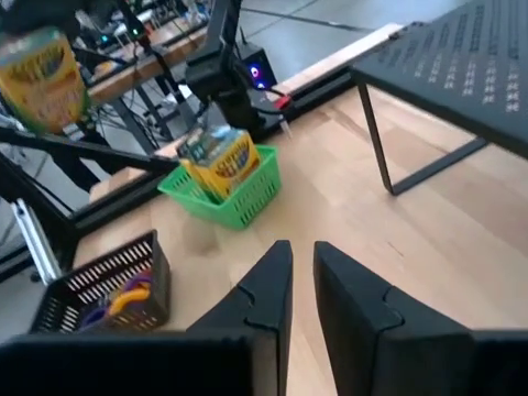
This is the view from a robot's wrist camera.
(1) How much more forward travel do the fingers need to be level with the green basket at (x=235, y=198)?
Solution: 294 millimeters
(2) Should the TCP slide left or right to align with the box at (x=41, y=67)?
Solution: left
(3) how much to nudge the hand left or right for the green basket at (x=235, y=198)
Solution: left 53 millimeters
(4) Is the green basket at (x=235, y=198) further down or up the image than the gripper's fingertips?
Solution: up
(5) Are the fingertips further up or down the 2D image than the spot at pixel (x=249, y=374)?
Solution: up
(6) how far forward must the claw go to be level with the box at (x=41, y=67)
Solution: 270 millimeters
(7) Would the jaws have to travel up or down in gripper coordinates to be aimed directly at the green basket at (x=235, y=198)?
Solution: down
